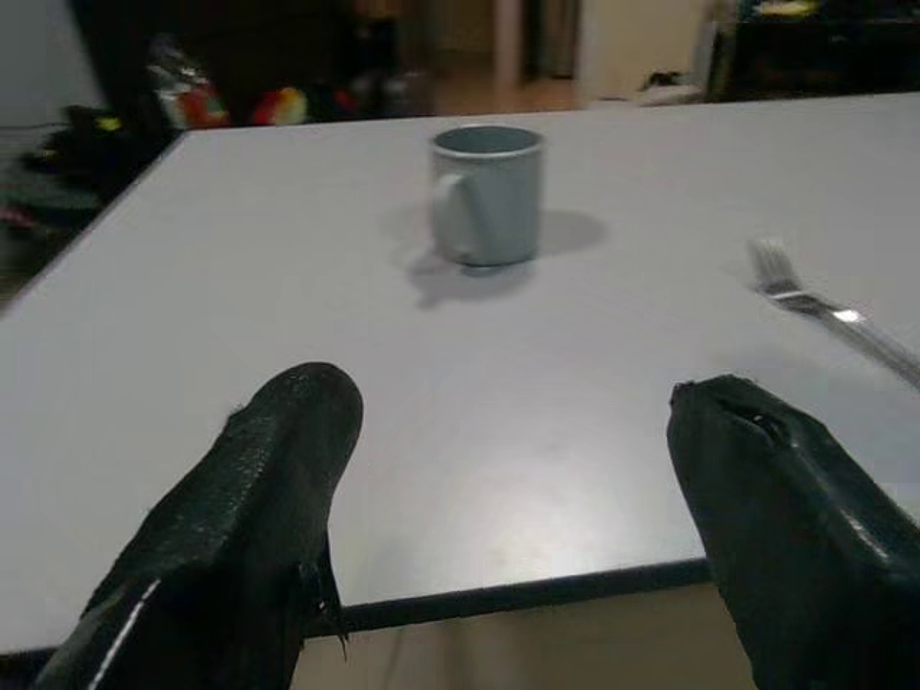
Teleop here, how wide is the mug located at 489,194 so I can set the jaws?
3.0 inches
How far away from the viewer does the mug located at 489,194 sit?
14.6 inches
